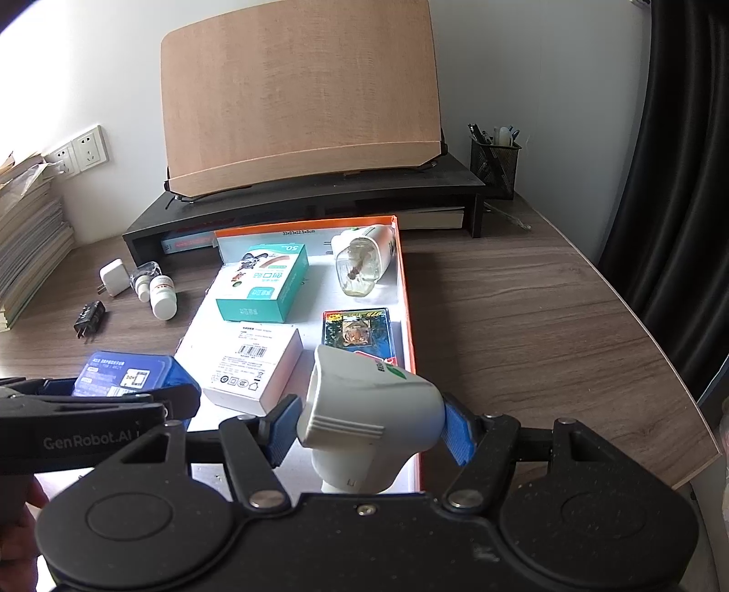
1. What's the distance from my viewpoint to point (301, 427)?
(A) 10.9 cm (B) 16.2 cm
A
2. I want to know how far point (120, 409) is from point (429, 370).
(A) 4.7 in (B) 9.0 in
B
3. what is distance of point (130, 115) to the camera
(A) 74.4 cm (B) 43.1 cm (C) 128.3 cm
B
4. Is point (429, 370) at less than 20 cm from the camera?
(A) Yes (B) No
B
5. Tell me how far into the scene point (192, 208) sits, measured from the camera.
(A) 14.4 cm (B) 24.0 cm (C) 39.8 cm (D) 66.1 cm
C
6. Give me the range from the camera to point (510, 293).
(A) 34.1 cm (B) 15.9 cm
A
